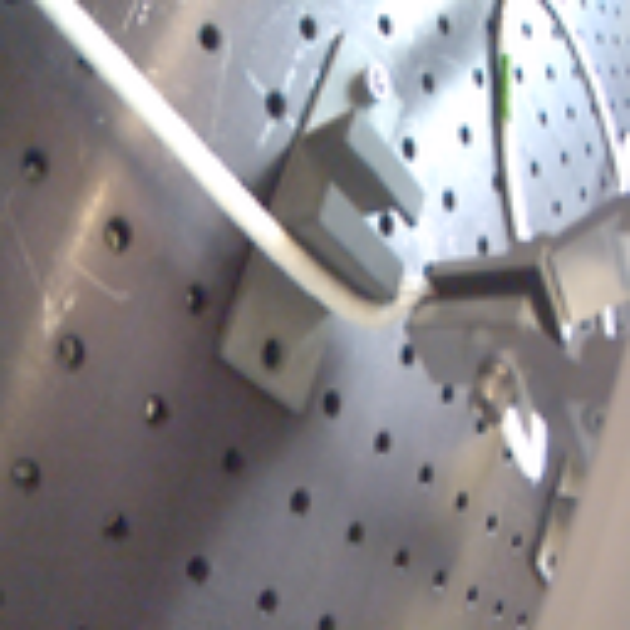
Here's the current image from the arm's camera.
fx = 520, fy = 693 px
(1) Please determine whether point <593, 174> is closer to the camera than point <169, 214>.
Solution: no
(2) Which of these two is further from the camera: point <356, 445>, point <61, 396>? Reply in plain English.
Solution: Between point <356, 445> and point <61, 396>, the object deeper in the scene is point <356, 445>.
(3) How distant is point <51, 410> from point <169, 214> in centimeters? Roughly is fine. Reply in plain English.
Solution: From point <169, 214> to point <51, 410> it is 5 cm.
